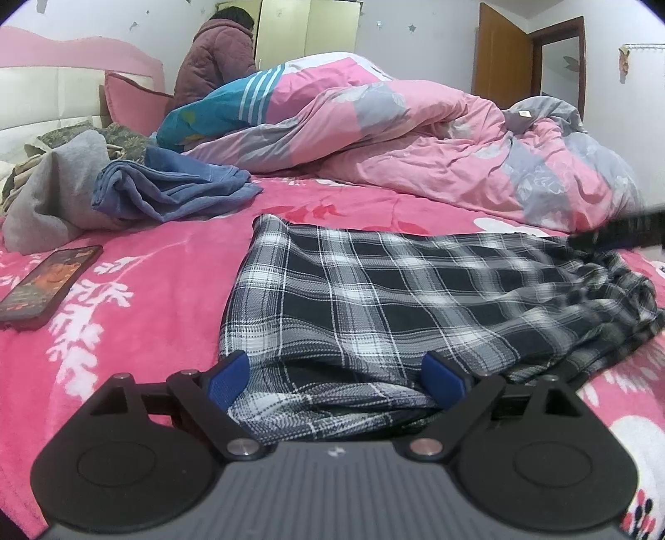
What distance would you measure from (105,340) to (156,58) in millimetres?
1723

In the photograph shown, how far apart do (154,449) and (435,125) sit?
3.151 feet

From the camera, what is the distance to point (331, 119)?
0.650m

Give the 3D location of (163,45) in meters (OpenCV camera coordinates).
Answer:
(-0.944, -1.310, 1.124)

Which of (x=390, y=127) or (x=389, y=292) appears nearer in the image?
(x=389, y=292)

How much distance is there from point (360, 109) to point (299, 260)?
564mm

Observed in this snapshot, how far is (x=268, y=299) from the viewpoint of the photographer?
19.6 centimetres

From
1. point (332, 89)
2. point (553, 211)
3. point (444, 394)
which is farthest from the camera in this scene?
point (332, 89)

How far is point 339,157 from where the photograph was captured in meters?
0.727

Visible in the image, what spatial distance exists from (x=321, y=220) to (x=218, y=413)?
0.383 meters

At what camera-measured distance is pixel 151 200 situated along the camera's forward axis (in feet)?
1.136

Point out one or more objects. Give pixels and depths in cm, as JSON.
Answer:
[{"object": "quilt", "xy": [415, 145], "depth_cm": 71.2}, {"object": "checked shirt", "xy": [395, 299], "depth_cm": 22.0}, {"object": "pink bed", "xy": [158, 299], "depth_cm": 19.9}]

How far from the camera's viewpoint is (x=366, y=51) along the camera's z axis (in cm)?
201.2

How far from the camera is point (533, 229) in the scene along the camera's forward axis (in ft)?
1.814

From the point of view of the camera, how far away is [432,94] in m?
0.716

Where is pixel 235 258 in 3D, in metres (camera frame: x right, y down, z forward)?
(-0.093, -0.024, 0.279)

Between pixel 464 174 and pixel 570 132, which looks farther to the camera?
pixel 570 132

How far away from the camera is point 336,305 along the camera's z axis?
8.02 inches
